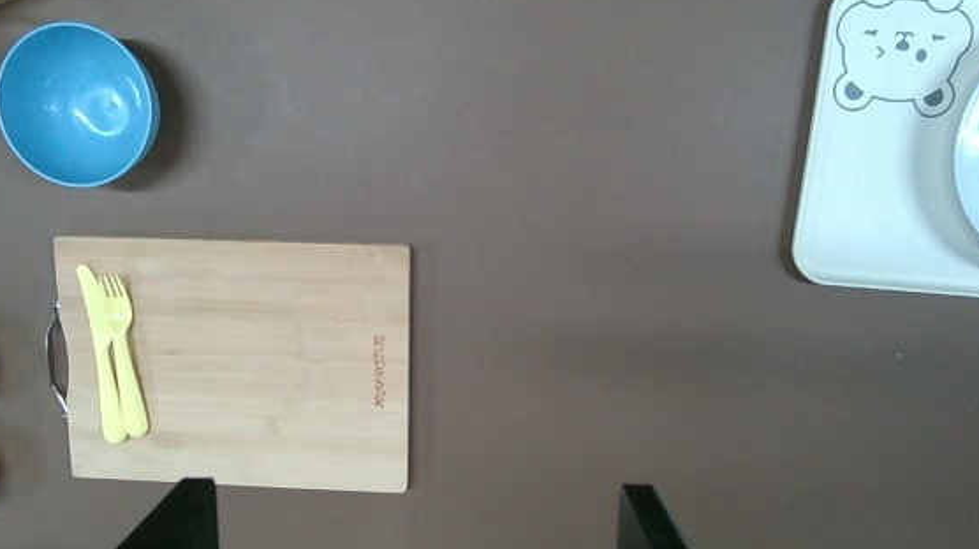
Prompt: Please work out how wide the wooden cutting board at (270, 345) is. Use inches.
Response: about 12.7 in

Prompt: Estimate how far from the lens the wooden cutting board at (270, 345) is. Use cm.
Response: about 63.2 cm

